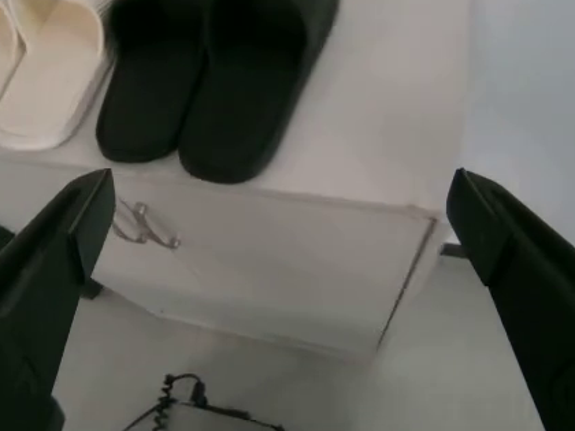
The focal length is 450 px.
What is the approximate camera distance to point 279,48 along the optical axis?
0.434m

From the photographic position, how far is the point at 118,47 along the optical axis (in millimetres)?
461

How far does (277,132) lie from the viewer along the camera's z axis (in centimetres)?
41.5

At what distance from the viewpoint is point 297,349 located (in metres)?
1.167

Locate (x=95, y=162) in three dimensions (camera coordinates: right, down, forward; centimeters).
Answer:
(-18.7, -5.2, 42.1)

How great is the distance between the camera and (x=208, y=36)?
0.424 meters

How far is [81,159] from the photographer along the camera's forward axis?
42.2 centimetres

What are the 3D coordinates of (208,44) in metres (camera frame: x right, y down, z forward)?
(-0.077, -0.167, 0.428)

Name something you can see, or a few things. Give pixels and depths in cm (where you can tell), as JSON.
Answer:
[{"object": "cream slippers", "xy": [8, 49]}, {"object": "black slippers", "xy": [223, 56], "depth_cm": 43.7}]

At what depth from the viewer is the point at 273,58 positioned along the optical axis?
433 millimetres

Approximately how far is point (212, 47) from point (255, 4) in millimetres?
57

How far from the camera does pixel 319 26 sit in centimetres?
44.6

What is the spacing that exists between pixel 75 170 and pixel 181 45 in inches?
6.46
